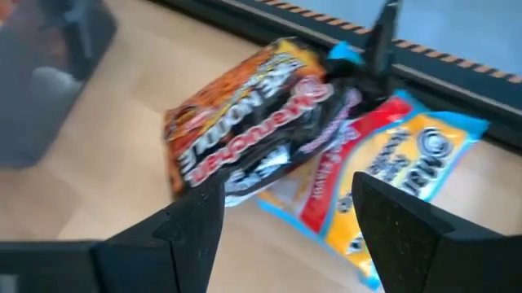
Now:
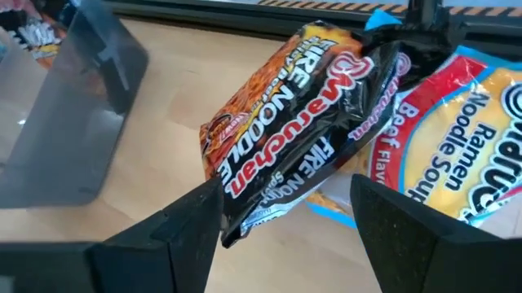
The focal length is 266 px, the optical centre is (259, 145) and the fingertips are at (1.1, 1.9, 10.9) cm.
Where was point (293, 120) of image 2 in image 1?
[258, 125]
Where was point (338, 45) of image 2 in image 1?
[306, 67]
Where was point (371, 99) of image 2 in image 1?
[324, 122]
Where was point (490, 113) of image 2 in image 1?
[408, 147]
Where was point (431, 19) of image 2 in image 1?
[380, 66]
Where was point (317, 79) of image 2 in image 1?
[283, 94]
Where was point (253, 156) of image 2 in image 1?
[217, 151]
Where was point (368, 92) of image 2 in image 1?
[323, 115]
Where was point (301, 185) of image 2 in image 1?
[255, 183]
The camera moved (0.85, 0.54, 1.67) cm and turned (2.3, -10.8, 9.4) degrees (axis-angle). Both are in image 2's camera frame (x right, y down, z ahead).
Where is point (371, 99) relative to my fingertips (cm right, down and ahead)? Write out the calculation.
In image 1: (324, 122)
Lens distortion: small
Without the rotation = (324, 122) rotated by (-2.3, 10.8, -9.4) degrees = (376, 116)
Disparity in y = 116 - 99 = 17 px
Pixels from centre = 116 - 145 = -29 px
Depth = (focal length * move down - pixels from centre * move ahead) / disparity = (266 * 0.54 - (-29) * 1.67) / 17 = (143.64 - (-48.43)) / 17 = 192.07 / 17 = 11.3 cm
Right of the camera = (x - centre x) * depth / focal length = (371 - 259) * 11.3 / 266 = 4.8 cm
Down from the camera = (y - centre y) * depth / focal length = (99 - 145) * 11.3 / 266 = -2.0 cm
Offset = (right, down, depth) - fingertips = (4.8, -2.0, 11.3) - (1.1, 1.9, 10.9) = (3.7, -3.9, 0.4) cm
Would the fingertips close on that exact spot? no
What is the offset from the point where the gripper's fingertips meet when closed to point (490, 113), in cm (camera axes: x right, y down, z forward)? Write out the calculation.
In image 1: (408, 147)
Lens distortion: small
Without the rotation = (408, 147) rotated by (-2.3, 10.8, -9.4) degrees = (481, 126)
Disparity in y = 126 - 113 = 13 px
Pixels from centre = 126 - 145 = -19 px
Depth = (focal length * move down - pixels from centre * move ahead) / disparity = (266 * 0.54 - (-19) * 1.67) / 13 = (143.64 - (-31.73)) / 13 = 175.37 / 13 = 13.5 cm
Right of the camera ~ 11.9 cm
Down from the camera ~ -1.7 cm
Offset = (right, down, depth) - fingertips = (11.9, -1.7, 13.5) - (1.1, 1.9, 10.9) = (10.8, -3.6, 2.6) cm
Would the fingertips close on that exact spot? no
